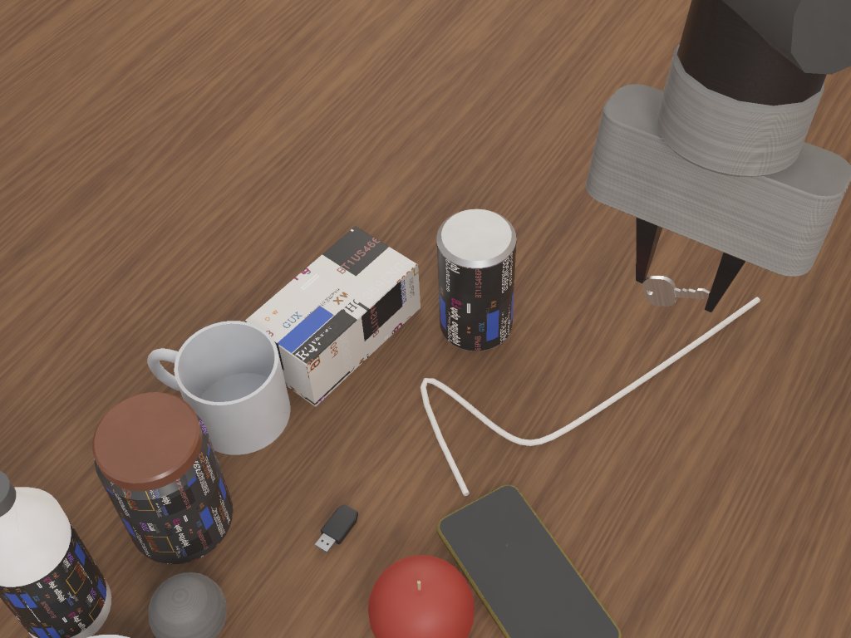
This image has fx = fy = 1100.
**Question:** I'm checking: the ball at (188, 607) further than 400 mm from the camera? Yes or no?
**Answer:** yes

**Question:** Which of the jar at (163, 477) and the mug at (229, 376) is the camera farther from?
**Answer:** mug

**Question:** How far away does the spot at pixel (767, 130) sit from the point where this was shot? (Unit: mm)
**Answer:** 506

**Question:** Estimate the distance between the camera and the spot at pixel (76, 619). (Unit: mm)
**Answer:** 801

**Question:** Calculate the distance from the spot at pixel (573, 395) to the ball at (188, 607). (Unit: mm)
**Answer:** 369

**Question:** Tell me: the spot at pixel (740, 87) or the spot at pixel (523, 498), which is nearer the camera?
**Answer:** spot at pixel (740, 87)

